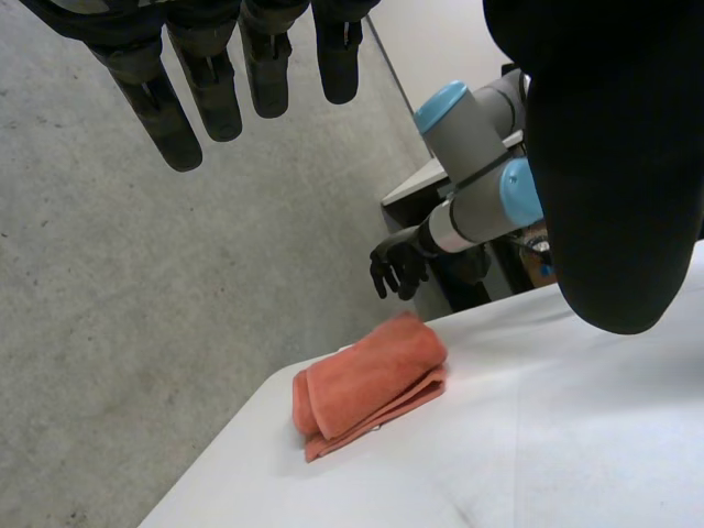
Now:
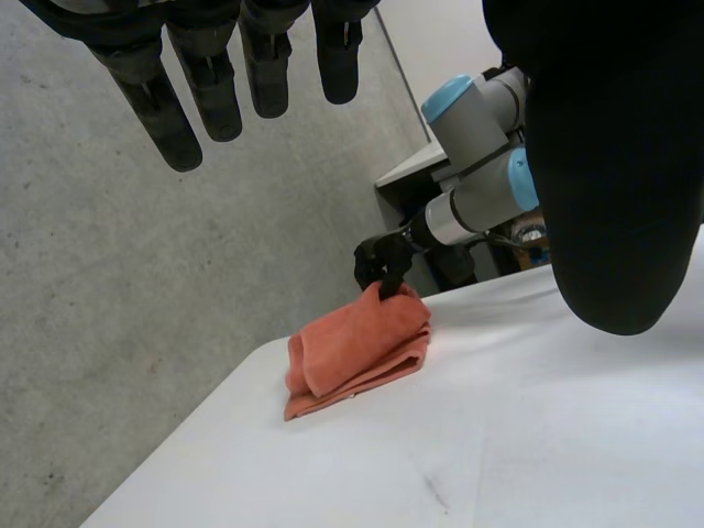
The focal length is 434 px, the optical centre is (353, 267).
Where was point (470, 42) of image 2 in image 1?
[468, 59]
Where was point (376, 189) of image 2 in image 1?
[383, 208]
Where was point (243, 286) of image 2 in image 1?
[257, 312]
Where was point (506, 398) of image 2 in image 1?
[535, 422]
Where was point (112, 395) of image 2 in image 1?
[132, 429]
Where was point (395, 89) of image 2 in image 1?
[396, 108]
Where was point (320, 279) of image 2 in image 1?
[332, 301]
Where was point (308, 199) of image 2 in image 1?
[317, 221]
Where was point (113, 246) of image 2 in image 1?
[129, 279]
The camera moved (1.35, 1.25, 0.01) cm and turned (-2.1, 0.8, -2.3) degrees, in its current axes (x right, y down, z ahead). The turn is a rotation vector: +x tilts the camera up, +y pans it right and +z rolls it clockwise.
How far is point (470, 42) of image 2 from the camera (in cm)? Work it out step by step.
In image 1: (468, 59)
Lens distortion: small
With the camera's turn undone = (468, 59) rotated by (2.1, -0.8, 2.3) degrees = (472, 45)
Disparity in y = 45 − 42 = 3 px, too small to triangulate
Estimated depth ≈ 225.1 cm
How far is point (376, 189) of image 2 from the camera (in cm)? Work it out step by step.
In image 1: (383, 208)
Lens distortion: small
With the camera's turn undone = (383, 208) rotated by (2.1, -0.8, 2.3) degrees = (380, 193)
Disparity in x = 380 − 376 = 4 px, too small to triangulate
Estimated depth ≈ 176.5 cm
